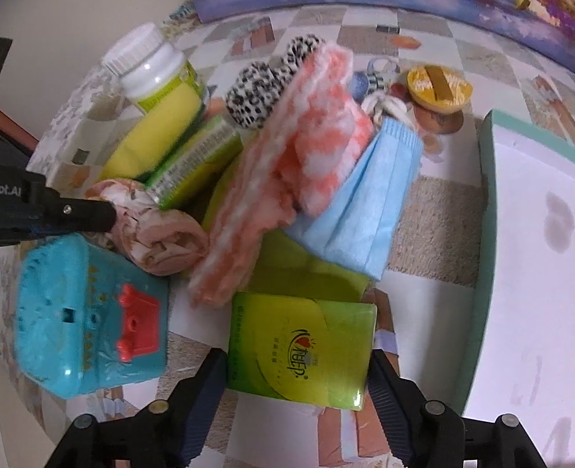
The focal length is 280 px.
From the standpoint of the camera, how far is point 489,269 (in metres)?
0.109

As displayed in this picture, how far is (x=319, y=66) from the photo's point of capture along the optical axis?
0.363 feet

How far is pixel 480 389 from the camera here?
10.5 cm

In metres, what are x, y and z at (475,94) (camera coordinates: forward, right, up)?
(0.172, 0.156, 0.129)

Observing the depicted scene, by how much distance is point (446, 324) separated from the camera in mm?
127

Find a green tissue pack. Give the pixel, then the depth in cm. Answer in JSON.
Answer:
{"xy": [301, 349], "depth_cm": 10.6}

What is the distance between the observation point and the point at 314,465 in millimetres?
114

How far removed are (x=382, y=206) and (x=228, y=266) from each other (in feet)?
0.254

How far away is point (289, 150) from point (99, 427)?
0.408ft

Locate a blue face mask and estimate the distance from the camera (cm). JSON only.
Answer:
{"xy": [359, 207], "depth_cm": 12.8}

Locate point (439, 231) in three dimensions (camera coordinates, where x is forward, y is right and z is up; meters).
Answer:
(0.145, 0.090, 0.004)

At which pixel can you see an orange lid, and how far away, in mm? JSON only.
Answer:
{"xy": [437, 86], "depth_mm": 163}

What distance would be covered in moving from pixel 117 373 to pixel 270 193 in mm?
119

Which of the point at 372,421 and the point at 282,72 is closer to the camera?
the point at 372,421

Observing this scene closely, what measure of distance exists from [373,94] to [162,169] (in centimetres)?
15.4

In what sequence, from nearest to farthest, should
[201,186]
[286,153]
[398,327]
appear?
[286,153], [398,327], [201,186]

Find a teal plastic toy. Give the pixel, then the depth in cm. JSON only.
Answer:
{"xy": [87, 315], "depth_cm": 9.6}

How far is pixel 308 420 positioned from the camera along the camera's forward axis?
0.126 m

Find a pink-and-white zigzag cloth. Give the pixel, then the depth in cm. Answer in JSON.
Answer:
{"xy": [288, 167], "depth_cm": 11.0}

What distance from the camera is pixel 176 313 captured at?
16.8 cm

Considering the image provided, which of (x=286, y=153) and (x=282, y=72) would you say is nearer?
(x=286, y=153)

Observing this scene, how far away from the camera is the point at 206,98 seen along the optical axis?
0.730 feet
